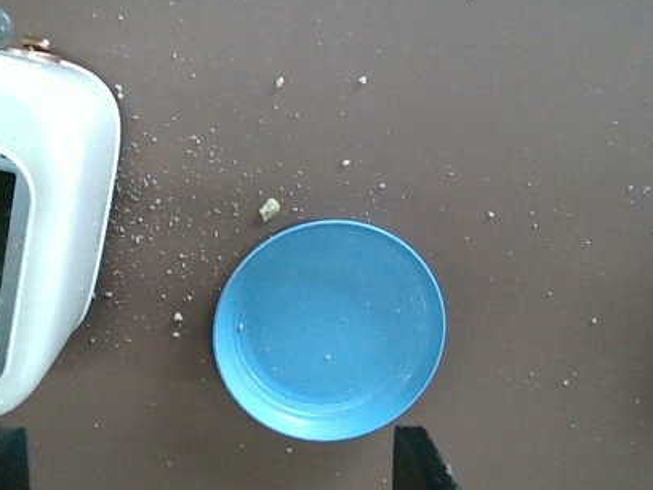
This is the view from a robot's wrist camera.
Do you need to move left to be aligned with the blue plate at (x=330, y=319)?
No.
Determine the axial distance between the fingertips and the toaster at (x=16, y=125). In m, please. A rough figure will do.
0.18 meters.
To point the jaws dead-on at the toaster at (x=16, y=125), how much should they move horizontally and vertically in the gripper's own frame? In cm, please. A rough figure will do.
Left by 12 centimeters and up by 9 centimeters.
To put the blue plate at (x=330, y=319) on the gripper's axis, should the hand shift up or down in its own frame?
Down.
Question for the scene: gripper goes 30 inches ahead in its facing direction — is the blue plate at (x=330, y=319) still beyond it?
No.
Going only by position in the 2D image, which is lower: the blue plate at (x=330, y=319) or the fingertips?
The fingertips.
